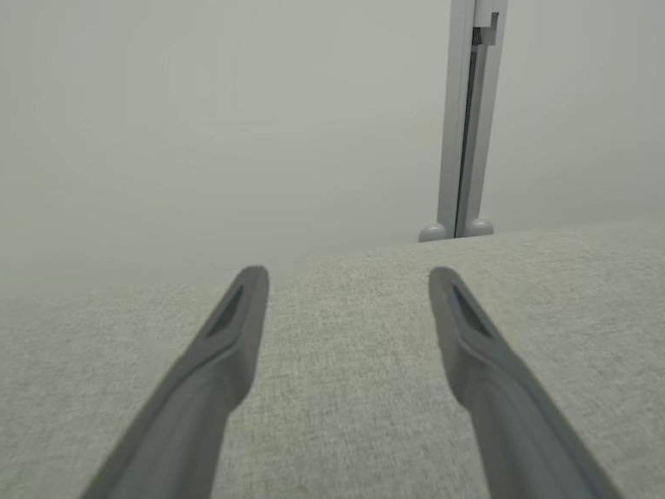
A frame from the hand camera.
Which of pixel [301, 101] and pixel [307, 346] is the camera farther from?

pixel [301, 101]

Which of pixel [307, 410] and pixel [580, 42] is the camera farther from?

pixel [580, 42]

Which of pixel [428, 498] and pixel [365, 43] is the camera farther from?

pixel [365, 43]

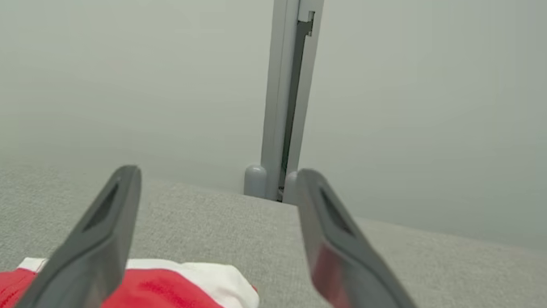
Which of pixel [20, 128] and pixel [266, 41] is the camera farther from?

pixel [20, 128]

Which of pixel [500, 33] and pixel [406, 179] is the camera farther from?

pixel [406, 179]

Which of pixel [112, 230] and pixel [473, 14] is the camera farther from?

pixel [473, 14]

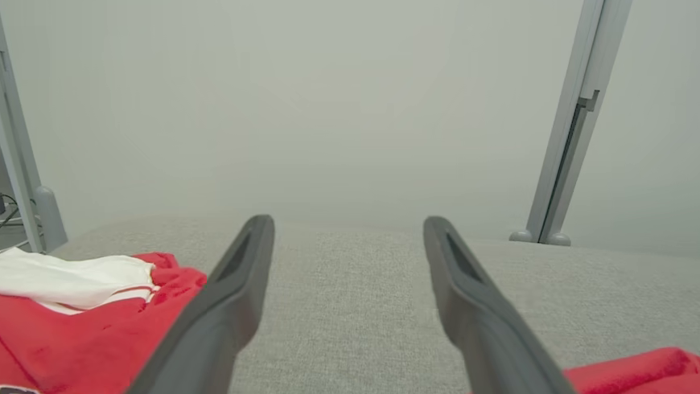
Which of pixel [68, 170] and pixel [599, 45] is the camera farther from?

pixel [68, 170]

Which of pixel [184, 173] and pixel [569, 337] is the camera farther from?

pixel [184, 173]

